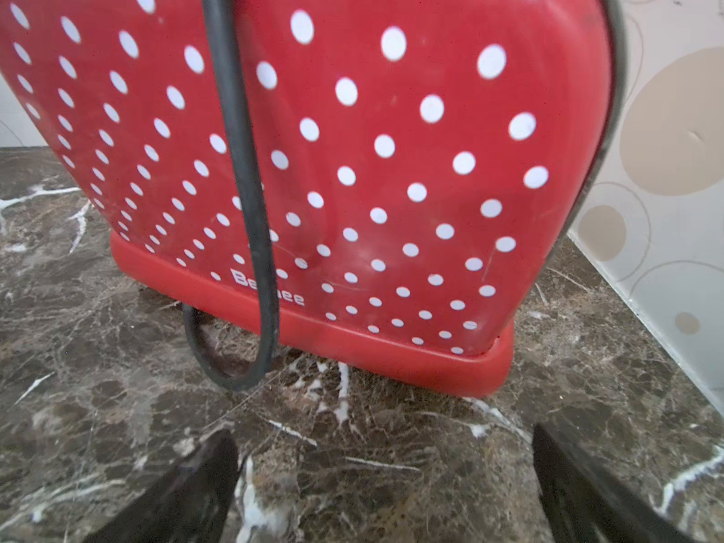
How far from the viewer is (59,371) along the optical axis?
19.1 centimetres

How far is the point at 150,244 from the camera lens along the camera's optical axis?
7.39 inches

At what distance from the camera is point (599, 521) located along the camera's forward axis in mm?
64

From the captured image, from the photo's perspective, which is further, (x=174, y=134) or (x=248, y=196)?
(x=174, y=134)

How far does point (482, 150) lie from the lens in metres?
0.083

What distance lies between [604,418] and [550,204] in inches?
6.34

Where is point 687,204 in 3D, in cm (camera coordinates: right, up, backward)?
(27.7, 5.3, -23.8)

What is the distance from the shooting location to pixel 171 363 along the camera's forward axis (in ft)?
0.639

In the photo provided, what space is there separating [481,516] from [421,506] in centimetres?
3.0

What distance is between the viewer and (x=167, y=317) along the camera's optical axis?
215mm

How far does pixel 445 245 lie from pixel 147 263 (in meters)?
0.187

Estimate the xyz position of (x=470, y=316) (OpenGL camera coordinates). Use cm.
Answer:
(4.8, -1.8, -13.2)

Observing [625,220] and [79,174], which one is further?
[625,220]

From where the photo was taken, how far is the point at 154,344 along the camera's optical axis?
202mm

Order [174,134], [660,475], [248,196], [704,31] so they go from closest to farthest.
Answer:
[248,196]
[174,134]
[660,475]
[704,31]

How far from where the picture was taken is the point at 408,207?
0.102 m

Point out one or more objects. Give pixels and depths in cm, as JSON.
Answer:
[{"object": "red dotted toaster", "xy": [351, 165], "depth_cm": 9.8}]

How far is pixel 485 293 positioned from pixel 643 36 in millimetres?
312
